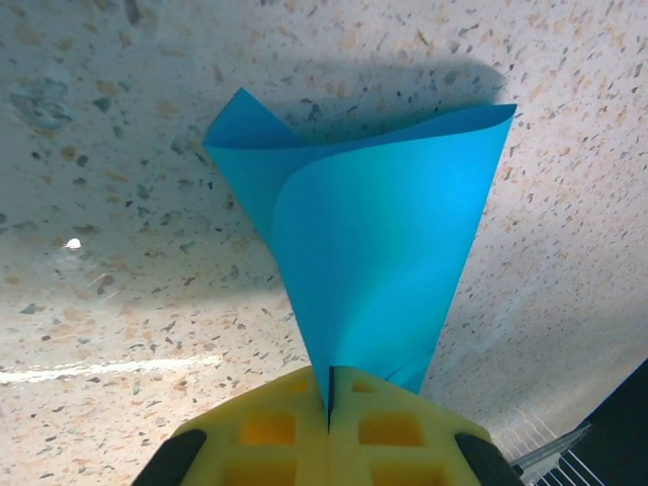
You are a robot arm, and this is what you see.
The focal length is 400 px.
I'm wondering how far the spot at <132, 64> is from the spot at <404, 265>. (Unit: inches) 3.3 inches
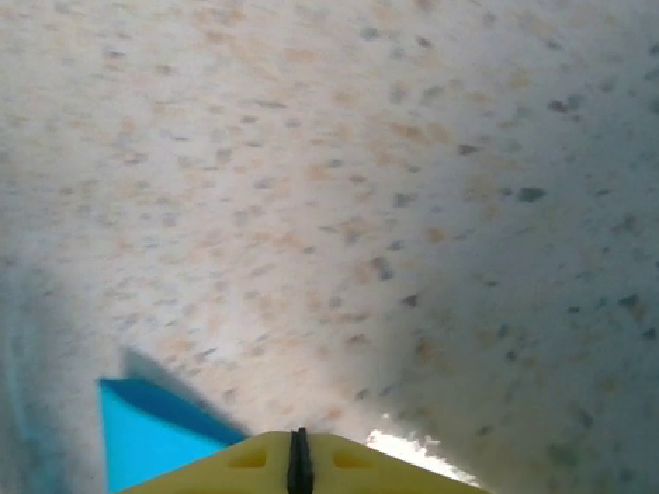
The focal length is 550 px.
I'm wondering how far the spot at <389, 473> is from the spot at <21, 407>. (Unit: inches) 7.4 inches
